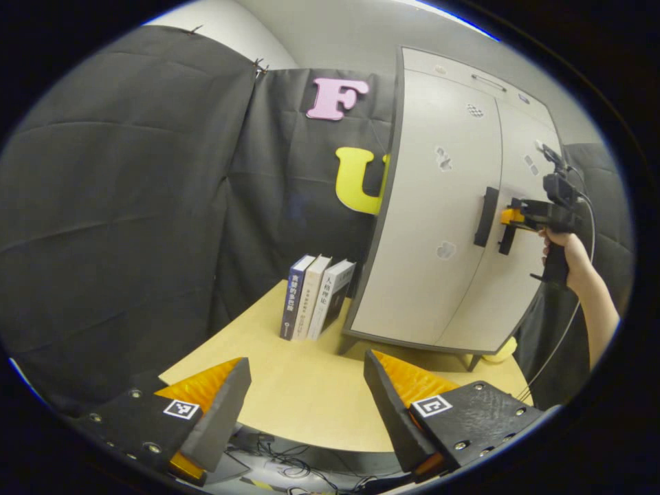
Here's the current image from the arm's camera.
Prompt: What is the depth value of point (346, 352)? Answer in millimetres.
Response: 589

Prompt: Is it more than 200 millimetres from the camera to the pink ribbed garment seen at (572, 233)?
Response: can't see any pink ribbed garment

Prompt: What distance is the light-grey double-door shoe cabinet seen at (450, 226) from the camera at? Answer in millimetres.
Response: 433

Prompt: At which pixel can you see a pale wooden table, and how far away, in millimetres?
Response: (306, 405), 372 millimetres

